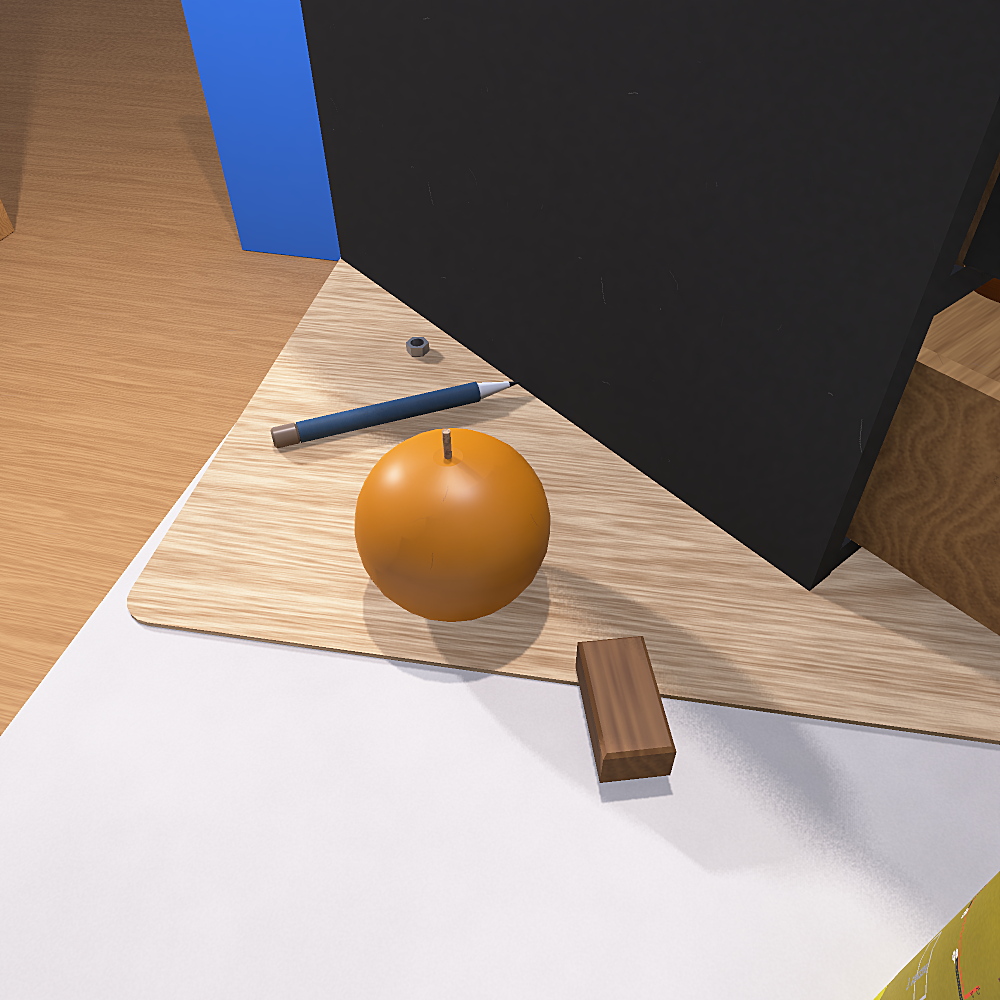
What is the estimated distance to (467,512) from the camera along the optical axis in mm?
247

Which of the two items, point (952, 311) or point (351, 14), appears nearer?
point (351, 14)

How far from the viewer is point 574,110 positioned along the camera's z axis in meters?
0.277

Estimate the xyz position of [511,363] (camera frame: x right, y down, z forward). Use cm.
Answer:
(0.5, -6.2, 37.9)

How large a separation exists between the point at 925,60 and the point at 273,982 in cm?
26.7

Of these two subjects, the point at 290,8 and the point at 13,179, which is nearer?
the point at 290,8

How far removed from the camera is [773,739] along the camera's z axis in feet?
0.835

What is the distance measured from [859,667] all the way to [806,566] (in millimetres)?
38

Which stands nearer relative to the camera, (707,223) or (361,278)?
(707,223)

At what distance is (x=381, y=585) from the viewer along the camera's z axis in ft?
0.863

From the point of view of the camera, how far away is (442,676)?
27.2 centimetres

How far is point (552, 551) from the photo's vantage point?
1.012ft

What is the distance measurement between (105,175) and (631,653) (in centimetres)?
302.4

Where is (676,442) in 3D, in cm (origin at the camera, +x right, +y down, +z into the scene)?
(6.6, -2.2, 31.3)

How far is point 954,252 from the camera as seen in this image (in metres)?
0.210

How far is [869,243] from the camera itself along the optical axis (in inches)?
8.53

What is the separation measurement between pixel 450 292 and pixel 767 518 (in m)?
0.186
